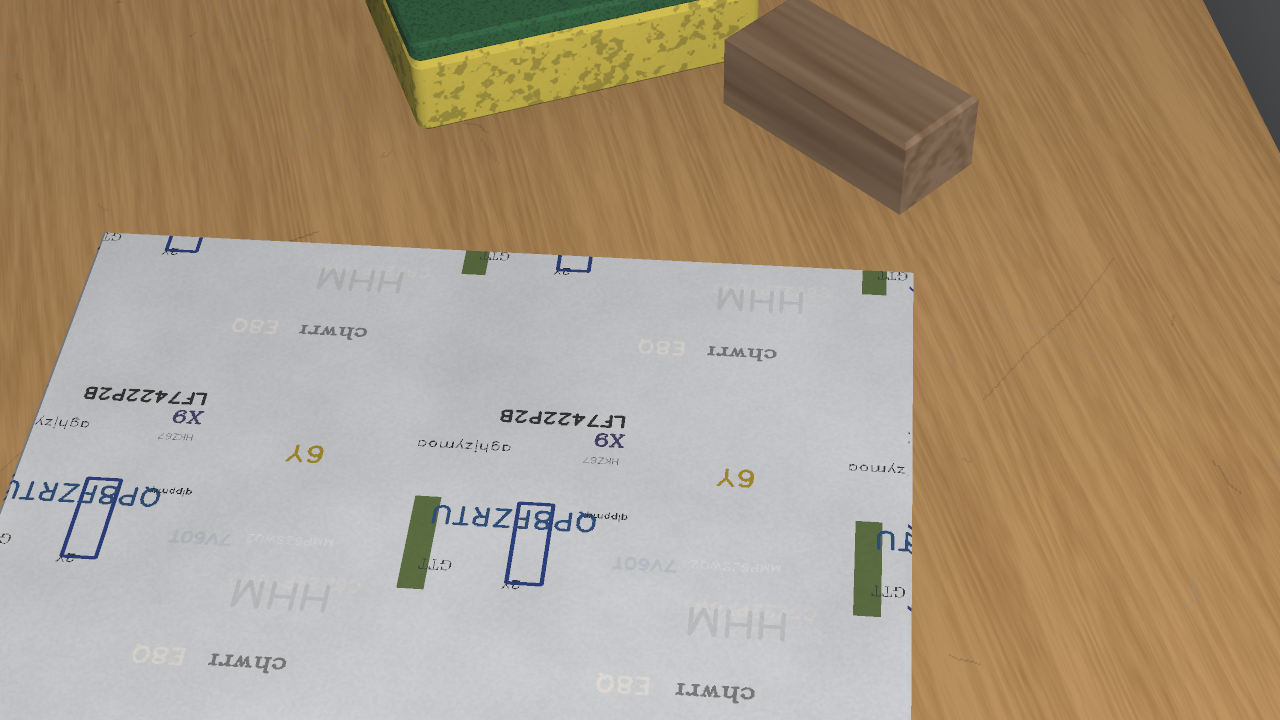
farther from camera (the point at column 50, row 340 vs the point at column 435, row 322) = point at column 50, row 340
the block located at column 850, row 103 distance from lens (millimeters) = 566
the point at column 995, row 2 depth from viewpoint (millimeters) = 634
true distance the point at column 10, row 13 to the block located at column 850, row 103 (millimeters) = 245
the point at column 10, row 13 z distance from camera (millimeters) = 637
